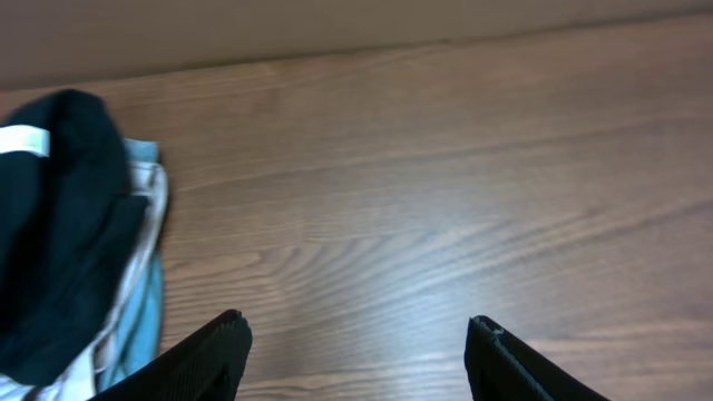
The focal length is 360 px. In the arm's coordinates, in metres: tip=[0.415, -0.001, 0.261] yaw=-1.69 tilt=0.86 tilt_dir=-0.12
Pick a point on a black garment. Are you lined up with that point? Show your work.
Black garment: at (70, 213)
Going straight down, the gripper lands at: (356, 348)
Offset right in the image: about -0.212 m
Offset up in the image: about 0.088 m
Image right, in the arm's axes = (cos(yaw), sin(yaw)) = (cos(-1.69), sin(-1.69)) = (-0.119, -0.993)
Image up, in the arm's axes = (-sin(yaw), cos(yaw)) = (0.993, -0.119)
Move = offset right * image right + offset up * image up = -0.212 * (-0.119, -0.993) + 0.088 * (0.993, -0.119) = (0.113, 0.200) m
Goal = tip + move = (0.415, -0.001) + (0.113, 0.200) = (0.528, 0.199) m
Length of the move = sqrt(0.113^2 + 0.200^2) = 0.230 m
Lined up (within 0.02 m)? 0.230 >= 0.02, so no
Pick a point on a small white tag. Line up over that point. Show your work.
Small white tag: at (26, 138)
Going straight down, the gripper lands at: (356, 348)
Offset right in the image: about -0.246 m
Offset up in the image: about 0.140 m
Image right, in the arm's axes = (cos(yaw), sin(yaw)) = (cos(-1.69), sin(-1.69)) = (-0.119, -0.993)
Image up, in the arm's axes = (-sin(yaw), cos(yaw)) = (0.993, -0.119)
Move = offset right * image right + offset up * image up = -0.246 * (-0.119, -0.993) + 0.140 * (0.993, -0.119) = (0.168, 0.228) m
Goal = tip + move = (0.415, -0.001) + (0.168, 0.228) = (0.583, 0.227) m
Length of the move = sqrt(0.168^2 + 0.228^2) = 0.283 m
Lined up already (within 0.02 m)? 0.283 >= 0.02, so no
